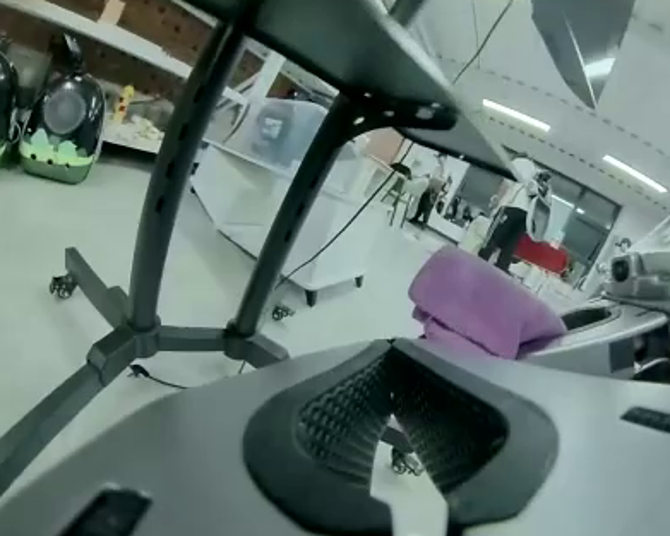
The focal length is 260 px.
The distance between the lens and pixel <451, 31> is two hundred thirty centimetres.
Comparing pixel <521, 244> and pixel <227, 360>, the smaller distance from the camera belongs to pixel <227, 360>.
The distance between the lens and pixel <376, 53> is sixteen centimetres.
As the crow flies, pixel <513, 297> to pixel <521, 244> is three hundred ten centimetres.
The depth at pixel <610, 132> is two hundred eleven centimetres.
Along the camera's viewing axis, pixel <513, 297> is thirteen centimetres out.
Pixel <396, 225> appears at a camera distance of three hundred eighty-five centimetres.
